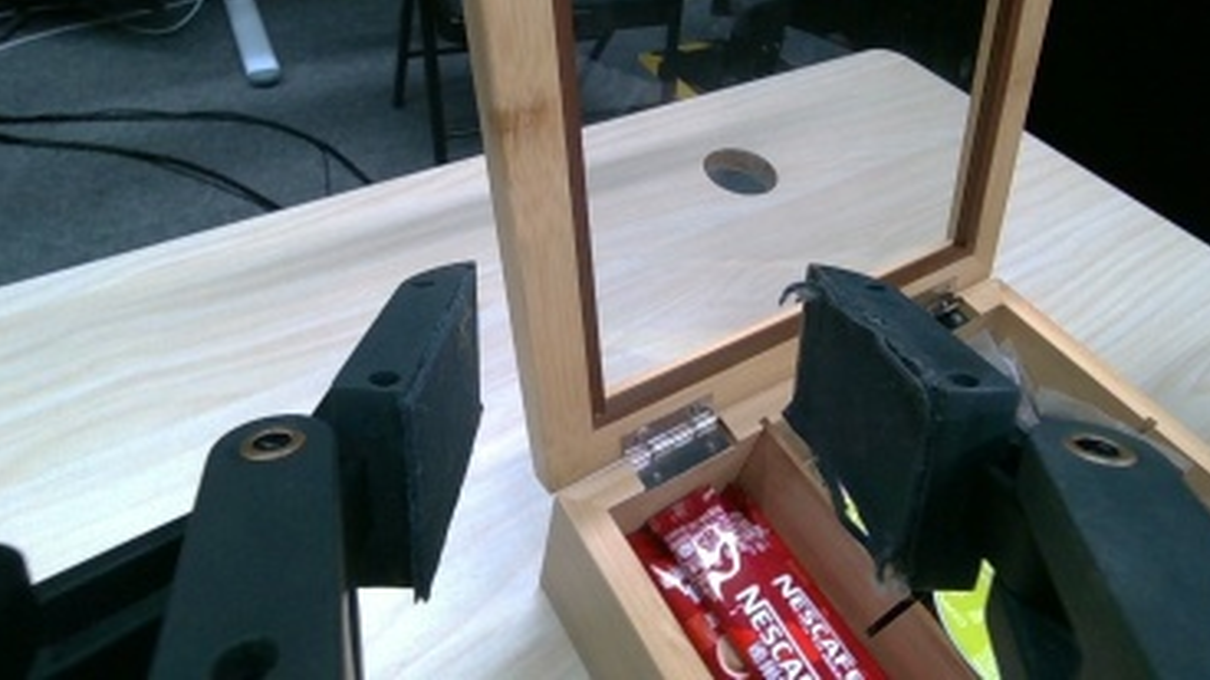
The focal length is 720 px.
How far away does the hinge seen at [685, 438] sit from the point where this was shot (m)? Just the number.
0.244
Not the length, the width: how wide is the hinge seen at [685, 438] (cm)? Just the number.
1.9
